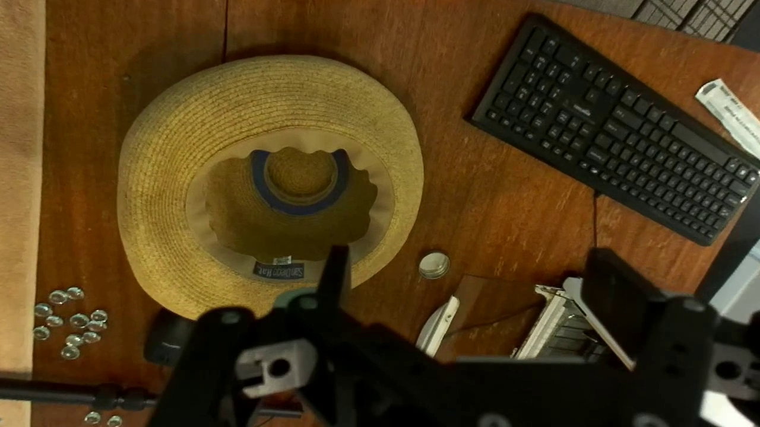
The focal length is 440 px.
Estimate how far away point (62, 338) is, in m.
0.578
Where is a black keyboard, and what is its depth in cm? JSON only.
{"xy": [617, 131], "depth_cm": 55.2}
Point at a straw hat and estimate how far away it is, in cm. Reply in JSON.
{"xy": [267, 101], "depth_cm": 39.1}
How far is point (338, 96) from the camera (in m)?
0.417
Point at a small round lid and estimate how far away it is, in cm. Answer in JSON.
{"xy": [434, 265], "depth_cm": 61.2}
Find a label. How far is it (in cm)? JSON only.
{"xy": [279, 271], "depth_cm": 48.6}
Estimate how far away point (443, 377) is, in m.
0.081
